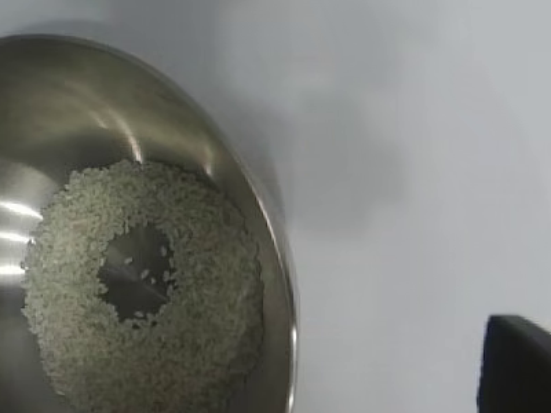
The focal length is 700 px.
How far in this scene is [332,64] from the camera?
0.300 metres

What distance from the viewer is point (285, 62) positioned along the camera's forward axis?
1.001 ft

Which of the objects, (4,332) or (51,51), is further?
(4,332)

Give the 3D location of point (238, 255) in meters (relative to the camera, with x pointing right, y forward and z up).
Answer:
(-0.015, 0.296, -0.021)

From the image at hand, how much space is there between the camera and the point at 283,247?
208 mm

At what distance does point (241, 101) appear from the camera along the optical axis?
310 millimetres

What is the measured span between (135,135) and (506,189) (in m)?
0.153

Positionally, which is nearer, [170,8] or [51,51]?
[51,51]

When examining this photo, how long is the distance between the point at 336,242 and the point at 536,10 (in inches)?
4.68

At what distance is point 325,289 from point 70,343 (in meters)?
0.117

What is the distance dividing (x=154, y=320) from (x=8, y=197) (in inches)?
3.36

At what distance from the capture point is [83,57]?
245 millimetres

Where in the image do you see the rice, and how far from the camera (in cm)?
(145, 303), 30.8 cm

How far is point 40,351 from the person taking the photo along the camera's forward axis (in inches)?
12.46

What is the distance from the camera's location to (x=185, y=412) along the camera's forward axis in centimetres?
29.2

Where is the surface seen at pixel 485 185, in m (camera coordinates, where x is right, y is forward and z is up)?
(0.082, 0.284, 0.008)

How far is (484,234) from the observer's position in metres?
0.283
